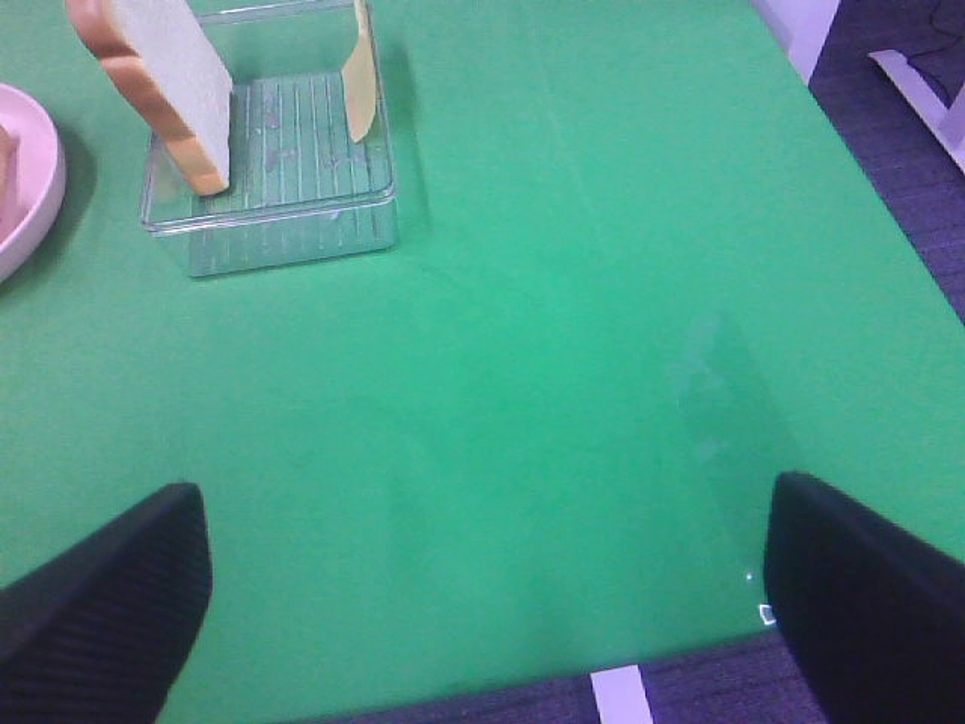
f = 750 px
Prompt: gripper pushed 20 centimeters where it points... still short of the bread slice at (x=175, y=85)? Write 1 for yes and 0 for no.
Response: 1

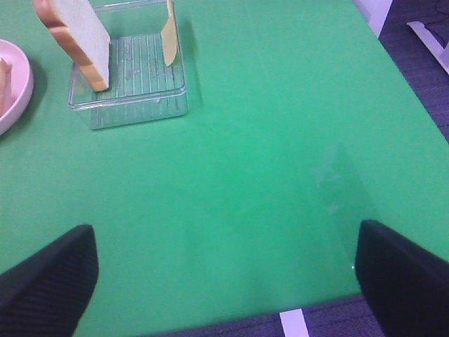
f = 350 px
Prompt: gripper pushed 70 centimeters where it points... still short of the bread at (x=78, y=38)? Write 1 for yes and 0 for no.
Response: 0

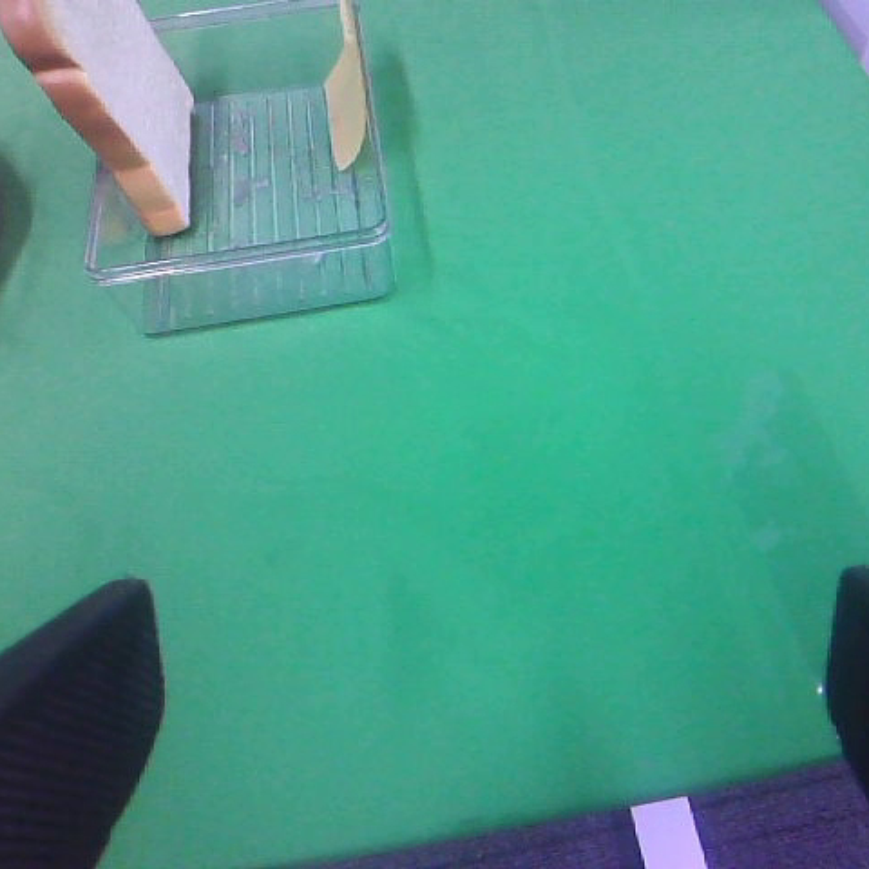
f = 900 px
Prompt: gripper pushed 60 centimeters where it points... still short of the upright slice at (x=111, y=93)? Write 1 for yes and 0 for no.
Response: 0

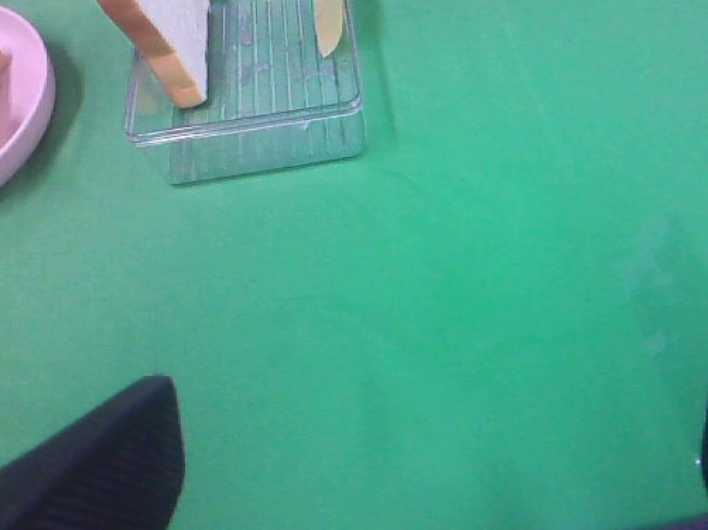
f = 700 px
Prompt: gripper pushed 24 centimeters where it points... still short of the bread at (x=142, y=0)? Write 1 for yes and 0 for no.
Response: 1

